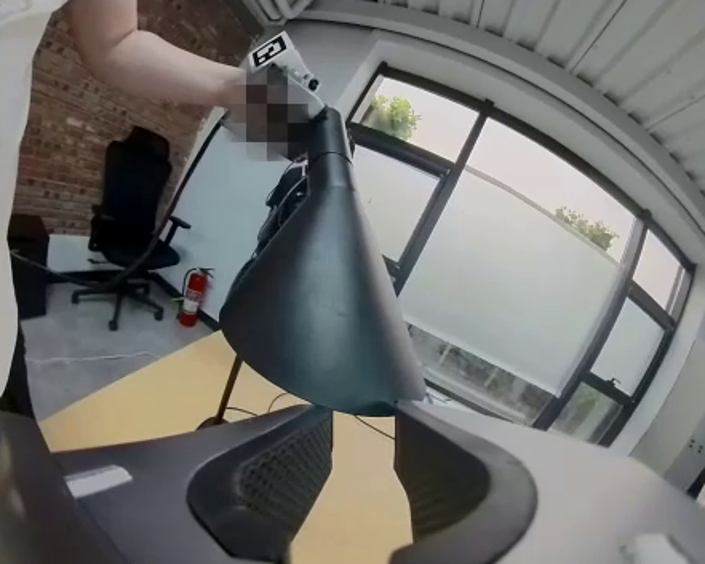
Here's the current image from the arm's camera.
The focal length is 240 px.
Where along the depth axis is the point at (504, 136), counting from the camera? approximately 60.6in
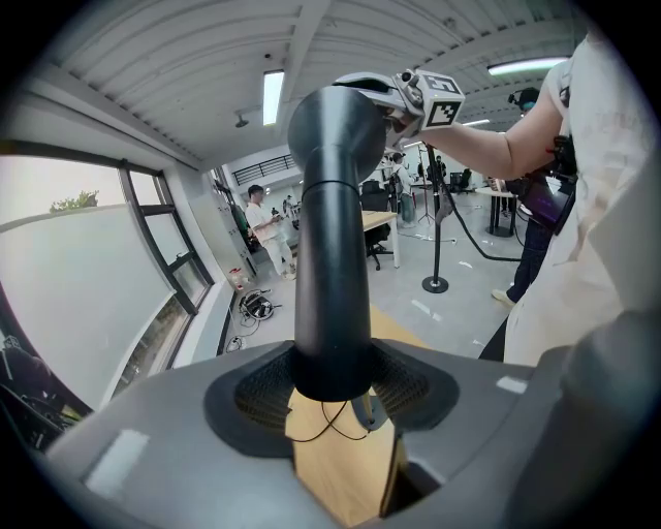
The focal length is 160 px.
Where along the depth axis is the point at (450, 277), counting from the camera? approximately 63.6in
